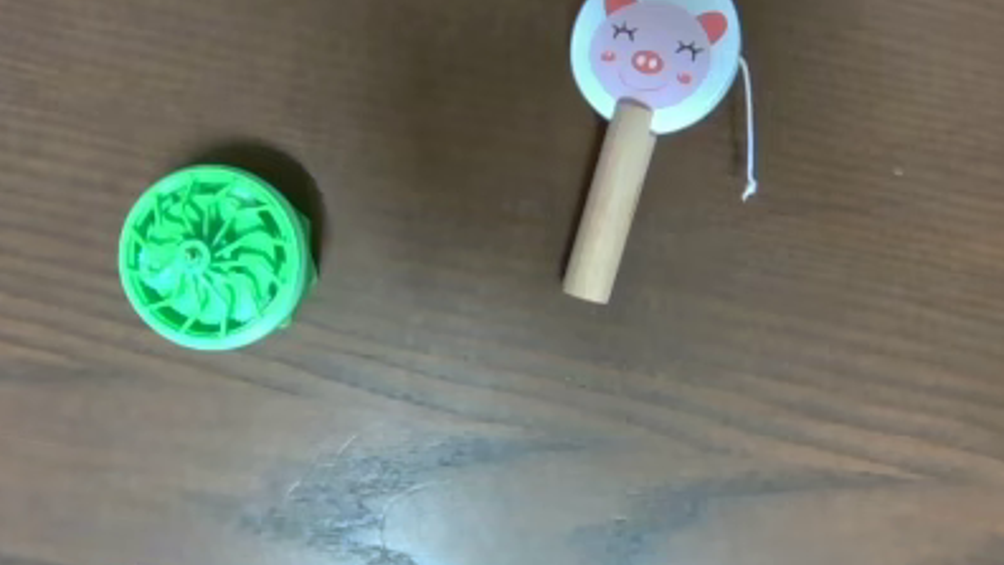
**Is the breadth of the green toy smaller than 3 inches?**
yes

